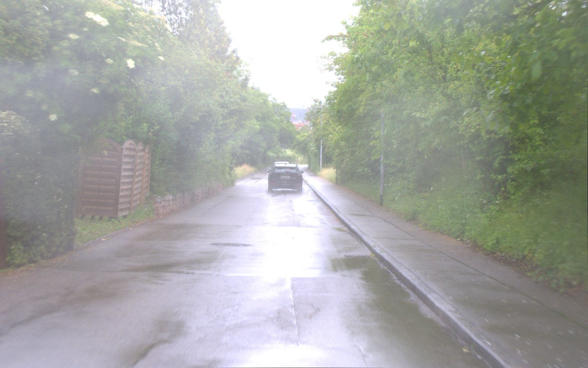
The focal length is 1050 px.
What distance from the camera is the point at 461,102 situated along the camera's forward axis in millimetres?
19014

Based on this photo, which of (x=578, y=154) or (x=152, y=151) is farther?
(x=152, y=151)

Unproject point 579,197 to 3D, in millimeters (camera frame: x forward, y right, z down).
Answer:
(15075, 4131, 242)

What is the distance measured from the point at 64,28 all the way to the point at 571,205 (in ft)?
25.7

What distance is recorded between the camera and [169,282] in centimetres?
1323

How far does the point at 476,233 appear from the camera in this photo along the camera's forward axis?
18806 mm

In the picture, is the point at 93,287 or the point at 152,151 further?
the point at 152,151

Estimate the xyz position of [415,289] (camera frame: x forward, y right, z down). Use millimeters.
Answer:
(13201, 1550, 1362)

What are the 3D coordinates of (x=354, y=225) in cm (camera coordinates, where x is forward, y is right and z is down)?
(2636, 157, 112)

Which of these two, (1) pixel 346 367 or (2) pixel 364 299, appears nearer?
(1) pixel 346 367

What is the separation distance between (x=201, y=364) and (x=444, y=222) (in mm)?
14497

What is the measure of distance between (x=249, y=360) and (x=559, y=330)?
113 inches

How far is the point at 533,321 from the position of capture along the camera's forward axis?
9.63 metres

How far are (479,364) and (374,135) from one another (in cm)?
3164

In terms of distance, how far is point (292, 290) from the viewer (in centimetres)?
1294

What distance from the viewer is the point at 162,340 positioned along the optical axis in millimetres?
9141

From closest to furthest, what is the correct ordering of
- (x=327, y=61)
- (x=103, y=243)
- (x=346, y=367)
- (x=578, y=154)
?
(x=346, y=367) → (x=578, y=154) → (x=103, y=243) → (x=327, y=61)

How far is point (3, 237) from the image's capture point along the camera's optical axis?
13787mm

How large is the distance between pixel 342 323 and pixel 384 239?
9.82m

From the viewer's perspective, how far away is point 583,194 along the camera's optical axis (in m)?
15.1

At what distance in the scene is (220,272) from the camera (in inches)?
580

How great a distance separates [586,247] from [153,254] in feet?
23.3

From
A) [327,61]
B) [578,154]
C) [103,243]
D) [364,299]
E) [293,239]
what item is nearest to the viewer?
[364,299]
